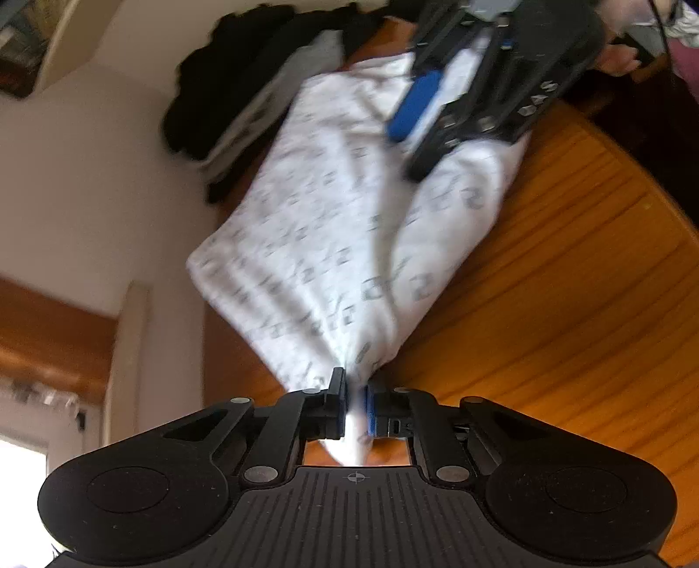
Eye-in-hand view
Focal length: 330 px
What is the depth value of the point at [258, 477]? About 61 millimetres.
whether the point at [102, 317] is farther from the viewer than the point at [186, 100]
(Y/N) N.
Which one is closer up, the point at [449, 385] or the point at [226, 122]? The point at [449, 385].
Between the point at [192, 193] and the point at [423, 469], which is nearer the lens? The point at [423, 469].
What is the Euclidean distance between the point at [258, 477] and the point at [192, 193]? About 551 millimetres.
